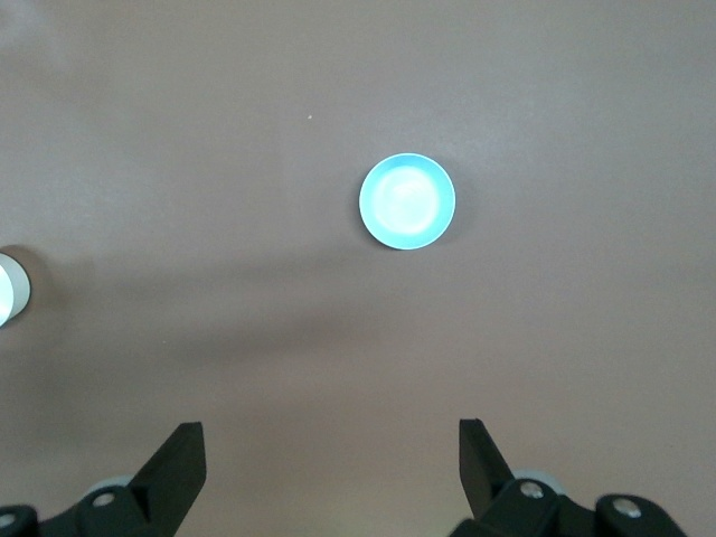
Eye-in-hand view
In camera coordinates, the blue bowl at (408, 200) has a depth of 58.1 cm.
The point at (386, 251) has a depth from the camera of 60.2 cm.
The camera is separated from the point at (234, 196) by 59.8 cm.
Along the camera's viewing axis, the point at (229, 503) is 68.3 cm out.
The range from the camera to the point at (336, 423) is 65.0 cm.
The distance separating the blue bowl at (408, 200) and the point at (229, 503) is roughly 54.9 cm.
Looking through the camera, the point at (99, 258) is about 62.2 cm away.
